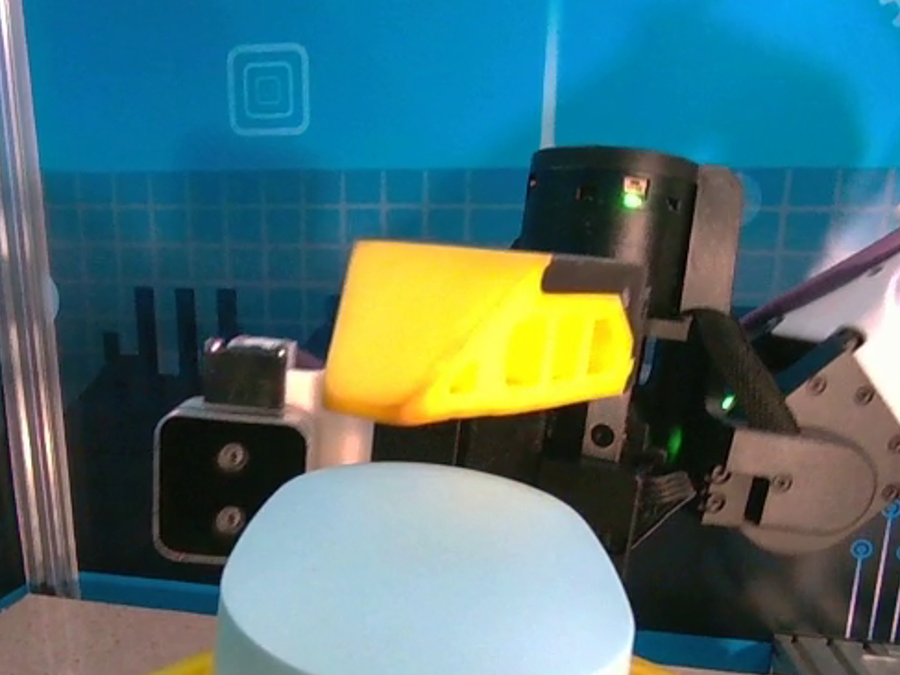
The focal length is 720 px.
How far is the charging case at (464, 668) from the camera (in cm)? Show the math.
Real size: about 3.6 cm
Opposite edges: (215, 668), (629, 668)
Apparent size = 629 - 215 = 414 px
Distance = focal length * real size / apparent size = 720 * 3.6 / 414 = 6.3 cm
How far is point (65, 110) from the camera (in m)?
0.671
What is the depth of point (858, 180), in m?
0.561
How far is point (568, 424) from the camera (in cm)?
18.0
